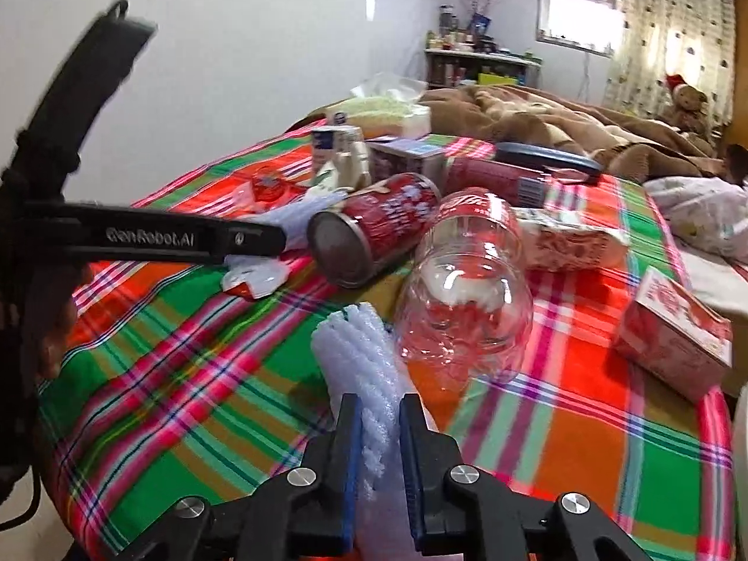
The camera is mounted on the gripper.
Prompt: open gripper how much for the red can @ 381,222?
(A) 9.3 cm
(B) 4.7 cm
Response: B

